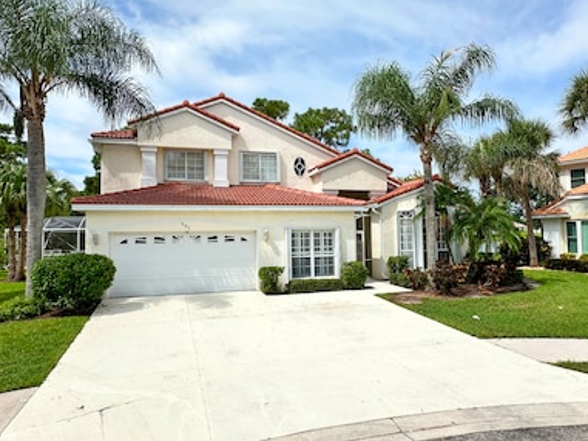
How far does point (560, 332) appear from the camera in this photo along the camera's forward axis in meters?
9.21

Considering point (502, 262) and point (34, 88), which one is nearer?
point (34, 88)

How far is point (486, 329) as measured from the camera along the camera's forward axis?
9.55 metres

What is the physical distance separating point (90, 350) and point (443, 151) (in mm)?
13125

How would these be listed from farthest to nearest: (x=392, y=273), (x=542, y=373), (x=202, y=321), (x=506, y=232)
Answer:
(x=392, y=273), (x=506, y=232), (x=202, y=321), (x=542, y=373)

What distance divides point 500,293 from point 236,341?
403 inches

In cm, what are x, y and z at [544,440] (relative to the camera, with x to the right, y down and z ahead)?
(291, 254, 469)

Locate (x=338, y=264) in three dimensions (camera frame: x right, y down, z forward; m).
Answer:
(1.87, 1.78, 16.65)

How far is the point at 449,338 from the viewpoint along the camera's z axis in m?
8.91

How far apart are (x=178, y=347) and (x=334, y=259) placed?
920 centimetres

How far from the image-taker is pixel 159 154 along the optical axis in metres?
19.1

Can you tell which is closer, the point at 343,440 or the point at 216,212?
the point at 343,440

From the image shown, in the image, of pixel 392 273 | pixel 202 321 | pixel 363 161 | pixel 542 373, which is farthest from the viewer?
pixel 363 161

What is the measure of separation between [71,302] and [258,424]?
9.27 meters

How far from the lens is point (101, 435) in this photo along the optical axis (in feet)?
16.1

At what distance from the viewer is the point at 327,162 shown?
20.3 m

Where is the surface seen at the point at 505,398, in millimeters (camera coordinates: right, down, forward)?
(3039, 2544, 5804)

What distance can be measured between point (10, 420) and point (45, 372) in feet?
6.09

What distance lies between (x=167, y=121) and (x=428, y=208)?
12.2 meters

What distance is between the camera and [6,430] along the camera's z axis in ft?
16.7

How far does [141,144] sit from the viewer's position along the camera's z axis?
1853 centimetres

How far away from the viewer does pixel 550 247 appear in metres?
24.3
